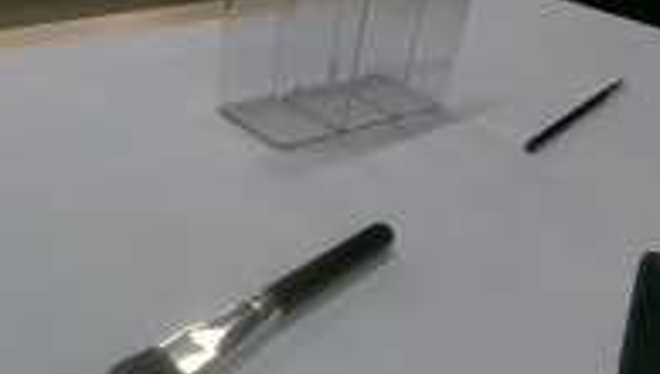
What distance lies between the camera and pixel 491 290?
295 millimetres

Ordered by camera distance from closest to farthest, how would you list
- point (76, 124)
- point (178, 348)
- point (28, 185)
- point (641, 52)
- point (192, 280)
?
point (178, 348)
point (192, 280)
point (28, 185)
point (76, 124)
point (641, 52)

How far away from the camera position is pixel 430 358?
25.3 cm

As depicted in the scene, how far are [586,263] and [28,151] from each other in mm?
251

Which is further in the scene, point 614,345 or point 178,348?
point 614,345

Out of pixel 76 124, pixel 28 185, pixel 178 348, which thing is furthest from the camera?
pixel 76 124

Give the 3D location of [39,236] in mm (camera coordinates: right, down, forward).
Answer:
(-114, 19, 276)

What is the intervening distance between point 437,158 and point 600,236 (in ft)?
0.286

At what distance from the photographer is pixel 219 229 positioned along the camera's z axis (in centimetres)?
30.2

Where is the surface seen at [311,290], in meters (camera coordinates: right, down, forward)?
(-0.008, 0.037, 0.265)

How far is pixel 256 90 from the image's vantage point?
1.227 ft

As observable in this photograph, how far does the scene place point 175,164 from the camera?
345 mm

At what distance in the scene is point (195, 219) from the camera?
306 mm

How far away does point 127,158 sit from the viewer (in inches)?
13.55

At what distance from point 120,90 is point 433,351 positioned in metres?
0.244

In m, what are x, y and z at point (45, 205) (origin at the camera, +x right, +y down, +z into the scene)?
(-0.119, 0.007, 0.296)

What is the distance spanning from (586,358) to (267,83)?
0.623 feet

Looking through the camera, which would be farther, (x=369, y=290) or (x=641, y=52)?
(x=641, y=52)

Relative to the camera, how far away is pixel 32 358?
0.218 m

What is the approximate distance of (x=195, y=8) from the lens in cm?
64.1

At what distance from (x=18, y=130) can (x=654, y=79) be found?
1.368 feet

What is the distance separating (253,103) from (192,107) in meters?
0.044

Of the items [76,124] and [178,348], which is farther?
[76,124]
